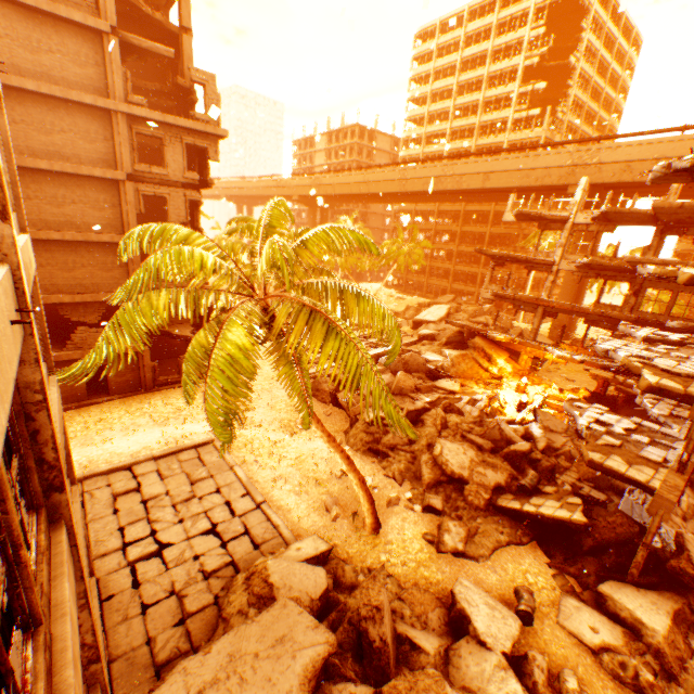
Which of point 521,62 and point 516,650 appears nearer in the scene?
point 516,650

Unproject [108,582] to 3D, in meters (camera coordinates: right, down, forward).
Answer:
(-6.77, 6.71, 9.87)

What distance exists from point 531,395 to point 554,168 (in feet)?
72.9

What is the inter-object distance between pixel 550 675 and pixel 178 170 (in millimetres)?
25754

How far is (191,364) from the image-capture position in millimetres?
9727

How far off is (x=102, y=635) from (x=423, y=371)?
2184 centimetres

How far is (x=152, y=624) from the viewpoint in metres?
8.97

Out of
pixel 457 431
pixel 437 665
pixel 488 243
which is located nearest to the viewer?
pixel 437 665

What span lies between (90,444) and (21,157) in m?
13.3

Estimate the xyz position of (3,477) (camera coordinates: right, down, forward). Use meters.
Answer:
(-2.31, 0.88, 2.34)

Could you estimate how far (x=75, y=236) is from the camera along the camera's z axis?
17.4 m

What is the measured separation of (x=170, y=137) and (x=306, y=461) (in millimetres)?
18622

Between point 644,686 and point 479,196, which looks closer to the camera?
point 644,686

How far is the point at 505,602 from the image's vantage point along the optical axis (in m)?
10.3

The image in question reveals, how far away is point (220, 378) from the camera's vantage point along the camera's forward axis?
277 inches

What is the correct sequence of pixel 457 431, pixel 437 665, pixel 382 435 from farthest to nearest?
pixel 382 435 → pixel 457 431 → pixel 437 665

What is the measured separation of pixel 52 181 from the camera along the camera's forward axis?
1655 cm

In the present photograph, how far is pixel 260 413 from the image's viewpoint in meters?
20.8

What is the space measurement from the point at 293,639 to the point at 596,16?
6900 cm

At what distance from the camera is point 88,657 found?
4898mm

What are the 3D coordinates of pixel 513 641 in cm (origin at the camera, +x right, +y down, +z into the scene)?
(417, 737, 869)

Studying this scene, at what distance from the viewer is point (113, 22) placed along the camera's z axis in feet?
52.9

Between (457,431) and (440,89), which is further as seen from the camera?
(440,89)
